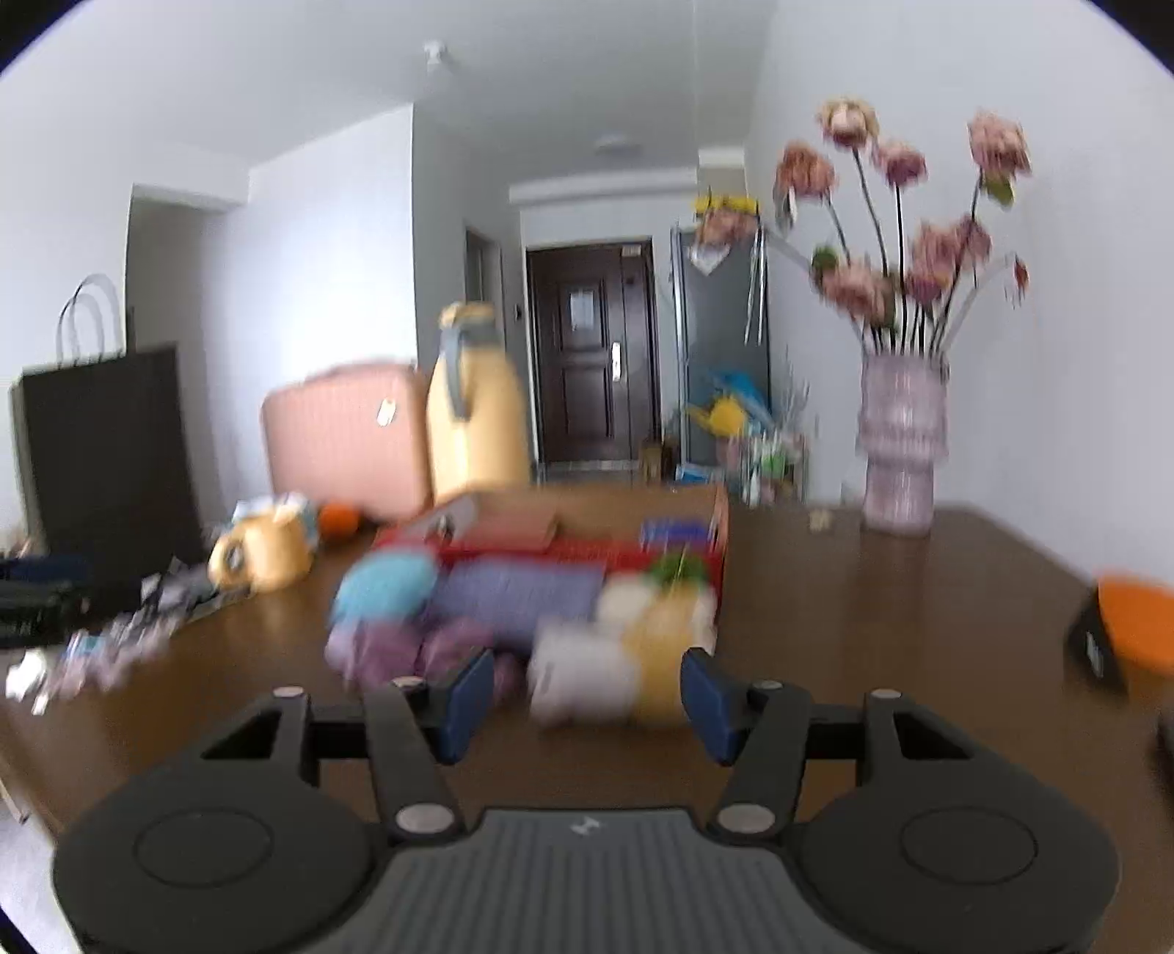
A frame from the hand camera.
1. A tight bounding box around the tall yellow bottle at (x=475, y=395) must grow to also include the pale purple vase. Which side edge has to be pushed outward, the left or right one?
right
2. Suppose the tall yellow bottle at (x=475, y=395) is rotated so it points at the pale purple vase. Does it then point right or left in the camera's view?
right
